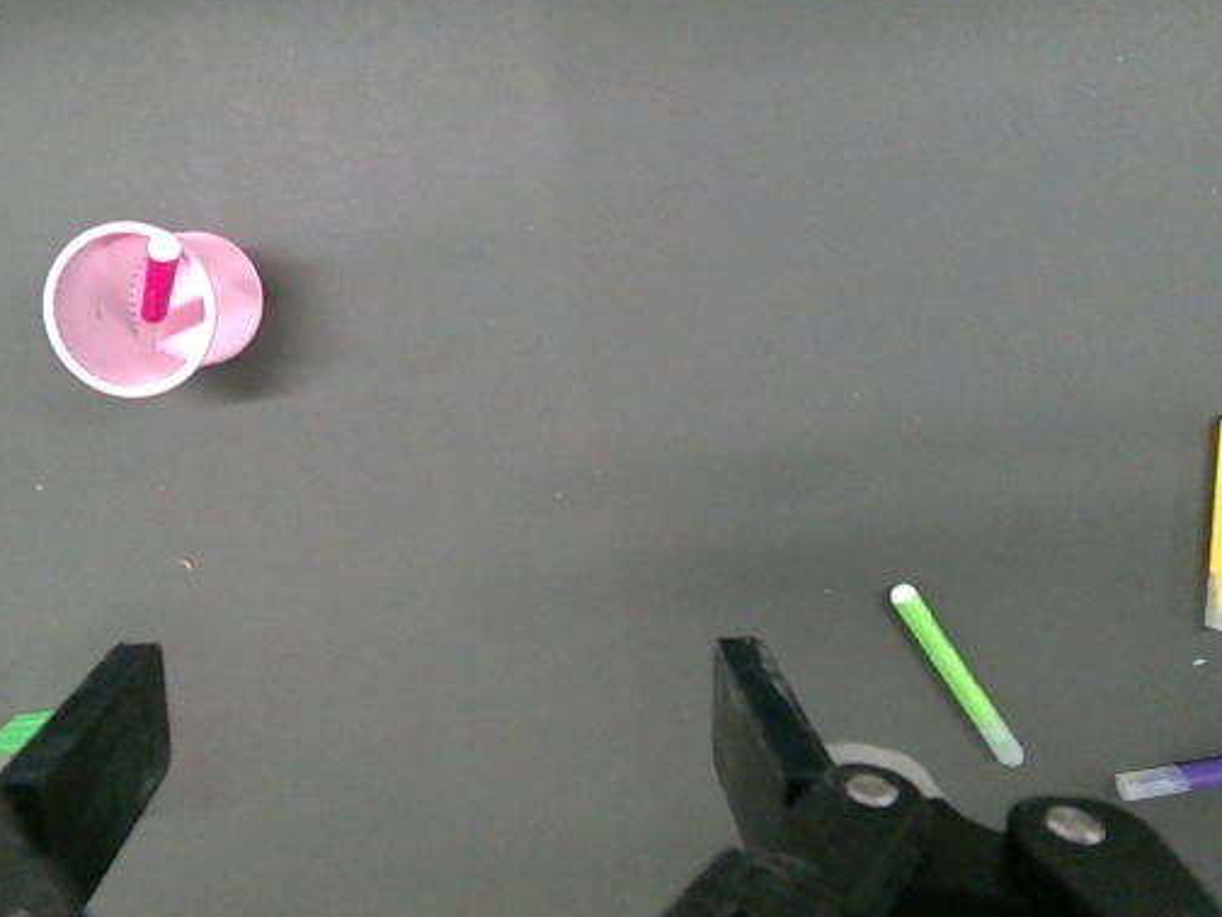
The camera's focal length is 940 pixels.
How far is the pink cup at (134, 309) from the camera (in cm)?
50.5
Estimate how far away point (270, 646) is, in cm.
59.6
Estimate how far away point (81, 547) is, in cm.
59.4
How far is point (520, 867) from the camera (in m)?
0.604
